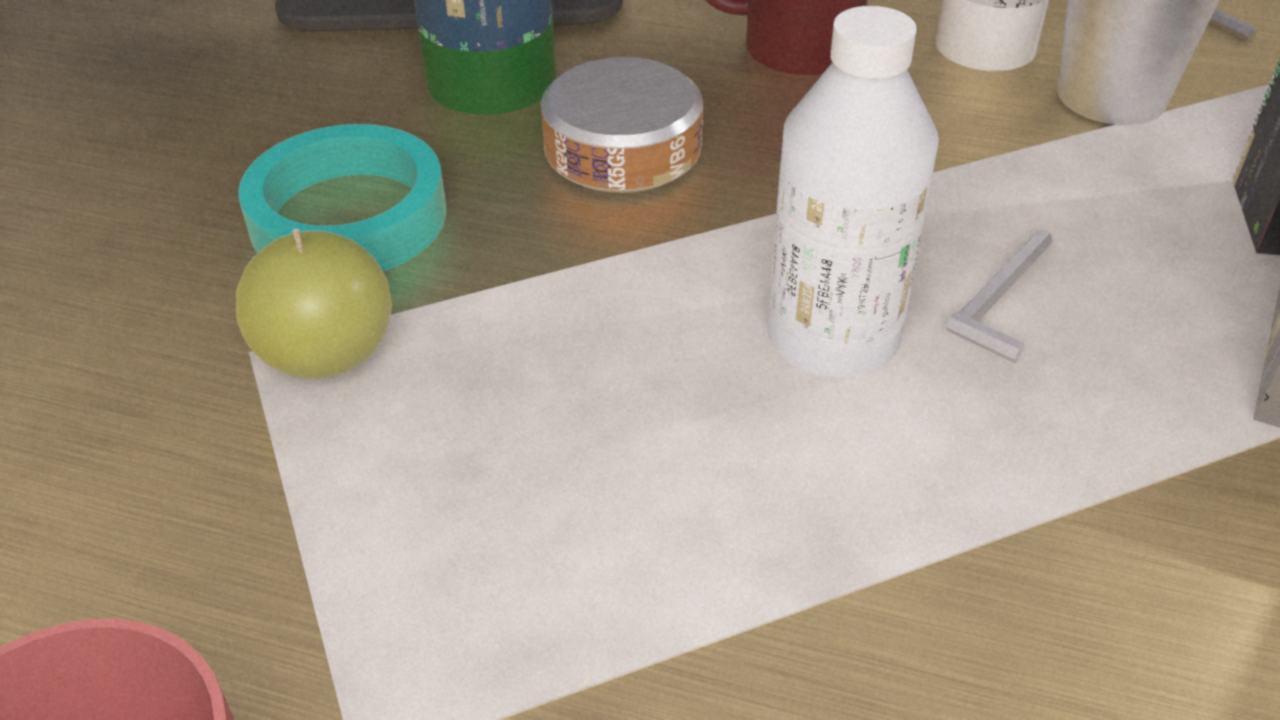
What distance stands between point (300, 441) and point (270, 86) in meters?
0.293

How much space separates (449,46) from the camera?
0.665 m

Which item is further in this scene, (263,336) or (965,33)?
(965,33)

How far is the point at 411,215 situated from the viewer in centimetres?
58.4

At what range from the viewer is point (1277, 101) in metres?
0.584

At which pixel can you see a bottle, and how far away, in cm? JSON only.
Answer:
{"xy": [852, 202], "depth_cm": 46.9}

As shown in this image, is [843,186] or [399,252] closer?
[843,186]

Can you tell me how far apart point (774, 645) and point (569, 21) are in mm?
460

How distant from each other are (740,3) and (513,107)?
15.5 centimetres

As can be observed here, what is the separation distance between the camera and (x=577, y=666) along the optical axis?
1.410ft

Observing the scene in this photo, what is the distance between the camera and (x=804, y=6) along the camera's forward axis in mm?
689

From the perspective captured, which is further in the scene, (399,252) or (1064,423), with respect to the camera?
(399,252)

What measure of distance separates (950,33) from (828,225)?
300mm

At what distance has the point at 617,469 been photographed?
49.6cm

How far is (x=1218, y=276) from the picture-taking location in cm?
58.0

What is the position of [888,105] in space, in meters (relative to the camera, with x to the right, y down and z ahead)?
(0.093, -0.095, 0.455)

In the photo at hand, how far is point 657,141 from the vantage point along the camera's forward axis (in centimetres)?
61.4

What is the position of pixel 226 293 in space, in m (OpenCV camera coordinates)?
(-0.196, -0.032, 0.580)
